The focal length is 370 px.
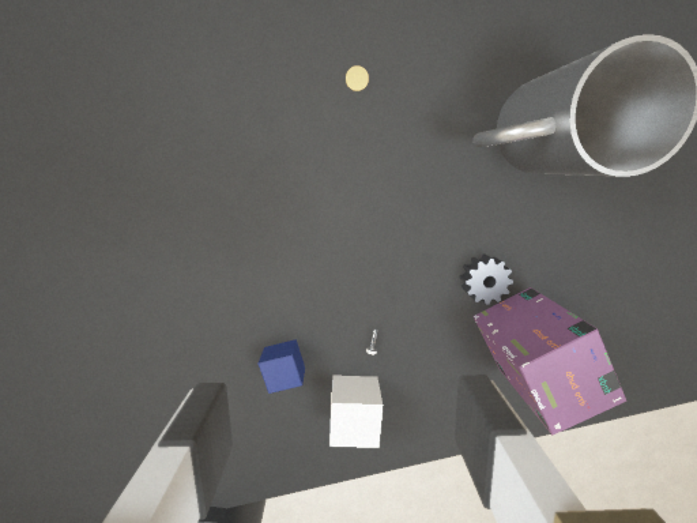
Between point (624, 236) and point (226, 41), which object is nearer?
point (226, 41)

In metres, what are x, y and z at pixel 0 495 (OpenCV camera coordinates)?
(-0.357, 0.240, 0.379)

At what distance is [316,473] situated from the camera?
384 mm

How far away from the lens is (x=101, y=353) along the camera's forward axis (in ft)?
1.126

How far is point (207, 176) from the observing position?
0.307m

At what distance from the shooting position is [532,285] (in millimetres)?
339

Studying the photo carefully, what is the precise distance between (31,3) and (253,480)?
0.453 metres

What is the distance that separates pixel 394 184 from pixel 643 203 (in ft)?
0.724

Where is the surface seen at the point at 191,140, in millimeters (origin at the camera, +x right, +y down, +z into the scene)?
(-128, -98, 299)

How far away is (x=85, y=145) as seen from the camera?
29.8 cm

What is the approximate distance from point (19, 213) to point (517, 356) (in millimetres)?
415

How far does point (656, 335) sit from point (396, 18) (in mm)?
374

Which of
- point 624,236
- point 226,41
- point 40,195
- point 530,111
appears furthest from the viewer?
point 624,236

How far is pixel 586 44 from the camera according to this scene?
290mm

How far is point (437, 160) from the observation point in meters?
0.309

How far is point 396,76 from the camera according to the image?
29.2 cm

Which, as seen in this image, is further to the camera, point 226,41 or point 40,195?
point 40,195
